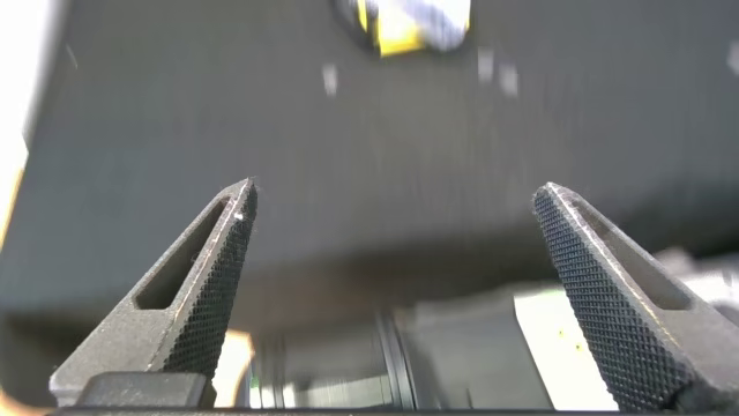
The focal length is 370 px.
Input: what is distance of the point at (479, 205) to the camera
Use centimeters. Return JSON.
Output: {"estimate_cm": 40.0}
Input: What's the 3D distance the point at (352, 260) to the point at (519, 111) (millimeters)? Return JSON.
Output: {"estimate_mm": 282}
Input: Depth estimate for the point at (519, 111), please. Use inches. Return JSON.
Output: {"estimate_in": 18.2}
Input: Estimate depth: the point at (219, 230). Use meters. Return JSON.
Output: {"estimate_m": 0.092}
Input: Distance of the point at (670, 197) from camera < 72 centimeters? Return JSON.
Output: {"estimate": true}
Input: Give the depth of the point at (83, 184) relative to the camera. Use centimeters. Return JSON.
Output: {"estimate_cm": 40.0}
